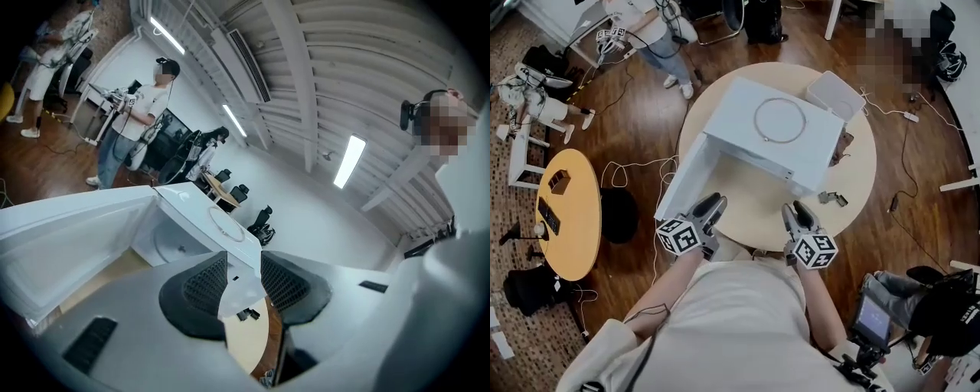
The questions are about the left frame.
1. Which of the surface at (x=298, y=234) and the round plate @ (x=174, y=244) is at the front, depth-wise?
round plate @ (x=174, y=244)
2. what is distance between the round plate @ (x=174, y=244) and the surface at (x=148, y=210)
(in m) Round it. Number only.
0.24
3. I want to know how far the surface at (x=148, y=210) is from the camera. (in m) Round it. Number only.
0.26
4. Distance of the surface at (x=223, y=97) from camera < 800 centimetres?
Yes
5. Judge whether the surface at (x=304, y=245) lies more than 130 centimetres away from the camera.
Yes
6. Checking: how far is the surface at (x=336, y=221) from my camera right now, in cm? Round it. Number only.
231
